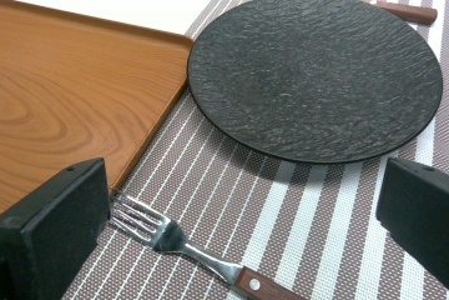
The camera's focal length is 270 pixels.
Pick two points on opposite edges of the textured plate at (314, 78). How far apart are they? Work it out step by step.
Physical size ≈ 19.7 cm
Edges: (190, 81), (442, 81)
Size in pixels = 442 - 190 = 252 px
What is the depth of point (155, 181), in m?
0.210
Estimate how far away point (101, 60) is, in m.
0.291
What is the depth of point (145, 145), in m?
0.222
